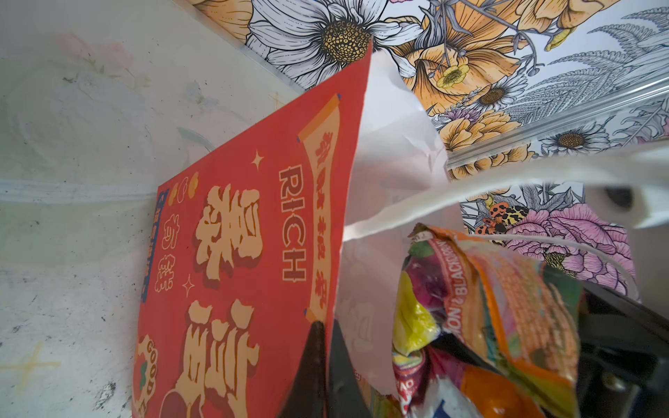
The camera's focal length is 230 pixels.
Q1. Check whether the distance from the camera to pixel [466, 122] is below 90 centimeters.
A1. Yep.

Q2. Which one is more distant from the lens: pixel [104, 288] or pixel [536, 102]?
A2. pixel [536, 102]

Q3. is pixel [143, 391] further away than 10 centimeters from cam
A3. Yep.

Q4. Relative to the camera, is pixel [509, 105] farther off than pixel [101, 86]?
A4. Yep.

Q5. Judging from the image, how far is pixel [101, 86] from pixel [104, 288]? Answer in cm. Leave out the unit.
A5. 20.5

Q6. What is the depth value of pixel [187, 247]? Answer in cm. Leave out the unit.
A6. 18.0

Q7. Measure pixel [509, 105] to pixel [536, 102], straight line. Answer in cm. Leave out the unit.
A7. 6.4

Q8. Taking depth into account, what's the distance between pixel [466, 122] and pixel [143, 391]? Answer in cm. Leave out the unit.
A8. 81.6

